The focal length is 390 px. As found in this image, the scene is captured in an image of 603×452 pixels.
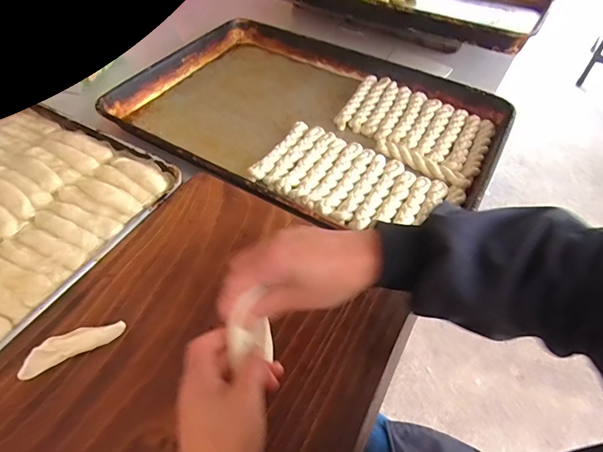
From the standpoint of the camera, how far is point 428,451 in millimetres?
524

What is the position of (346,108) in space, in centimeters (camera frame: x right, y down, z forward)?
(8.0, -20.8, 70.1)

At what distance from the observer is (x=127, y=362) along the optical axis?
38.1 centimetres

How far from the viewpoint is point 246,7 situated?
1111 mm

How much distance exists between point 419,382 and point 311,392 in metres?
0.945

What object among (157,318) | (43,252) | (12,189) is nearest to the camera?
(157,318)

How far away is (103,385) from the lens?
36.7 centimetres

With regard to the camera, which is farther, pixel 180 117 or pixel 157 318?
pixel 180 117

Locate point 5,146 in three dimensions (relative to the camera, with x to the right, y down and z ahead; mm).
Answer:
(-456, -123, 608)

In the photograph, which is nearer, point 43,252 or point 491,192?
point 43,252

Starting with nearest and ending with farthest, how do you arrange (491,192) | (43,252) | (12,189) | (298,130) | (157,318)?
(157,318), (43,252), (12,189), (298,130), (491,192)

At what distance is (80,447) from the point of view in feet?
1.100

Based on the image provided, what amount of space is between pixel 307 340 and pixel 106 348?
0.649ft

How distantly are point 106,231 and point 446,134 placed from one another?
1.781ft

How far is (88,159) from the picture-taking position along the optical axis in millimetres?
574

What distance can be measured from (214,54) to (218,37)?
1.45 inches

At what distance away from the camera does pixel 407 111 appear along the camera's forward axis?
27.59 inches

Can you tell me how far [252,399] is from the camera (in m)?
0.281

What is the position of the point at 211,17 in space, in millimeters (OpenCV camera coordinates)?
(-260, -603, 1138)

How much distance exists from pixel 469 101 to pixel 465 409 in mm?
891

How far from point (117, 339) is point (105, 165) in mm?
284

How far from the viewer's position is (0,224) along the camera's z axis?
1.616ft
